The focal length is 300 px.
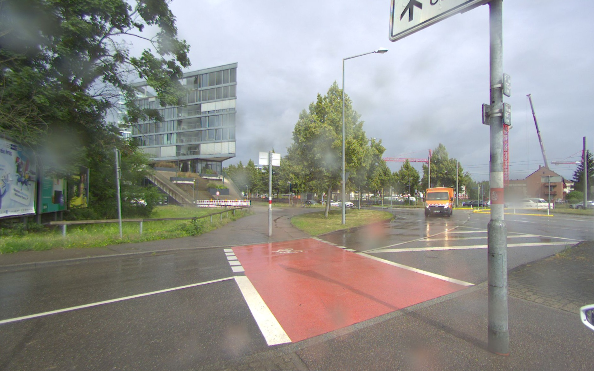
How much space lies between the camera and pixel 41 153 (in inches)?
515

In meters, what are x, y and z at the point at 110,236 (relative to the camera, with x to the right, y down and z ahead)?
(-5.98, 1.48, 9.68)

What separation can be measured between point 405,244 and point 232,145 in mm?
58222

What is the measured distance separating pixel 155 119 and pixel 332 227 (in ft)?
32.8

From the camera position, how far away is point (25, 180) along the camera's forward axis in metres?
11.6

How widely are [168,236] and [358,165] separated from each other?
21.6 meters

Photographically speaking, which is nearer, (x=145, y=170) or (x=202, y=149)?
(x=145, y=170)

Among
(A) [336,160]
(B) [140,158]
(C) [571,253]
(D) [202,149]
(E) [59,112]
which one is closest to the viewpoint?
(C) [571,253]

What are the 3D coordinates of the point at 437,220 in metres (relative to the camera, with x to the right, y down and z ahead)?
(11.83, 2.71, 25.99)

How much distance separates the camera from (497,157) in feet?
9.66

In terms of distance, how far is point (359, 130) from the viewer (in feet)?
96.9

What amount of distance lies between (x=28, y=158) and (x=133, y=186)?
11498 mm

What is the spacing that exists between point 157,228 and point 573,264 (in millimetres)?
12396

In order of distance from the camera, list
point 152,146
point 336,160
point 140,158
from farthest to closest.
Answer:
1. point 152,146
2. point 140,158
3. point 336,160

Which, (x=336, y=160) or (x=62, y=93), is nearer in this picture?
(x=62, y=93)

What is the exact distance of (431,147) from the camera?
76.8 meters

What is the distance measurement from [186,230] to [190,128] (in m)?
62.0

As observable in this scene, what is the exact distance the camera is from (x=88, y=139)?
1499cm

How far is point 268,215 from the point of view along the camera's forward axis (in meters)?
12.8

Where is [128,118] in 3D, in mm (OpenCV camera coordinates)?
(-7514, -2921, 13410)

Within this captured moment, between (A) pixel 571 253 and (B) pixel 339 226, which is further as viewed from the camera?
(B) pixel 339 226

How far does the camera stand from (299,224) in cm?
1640

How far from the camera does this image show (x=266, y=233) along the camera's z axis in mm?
12785
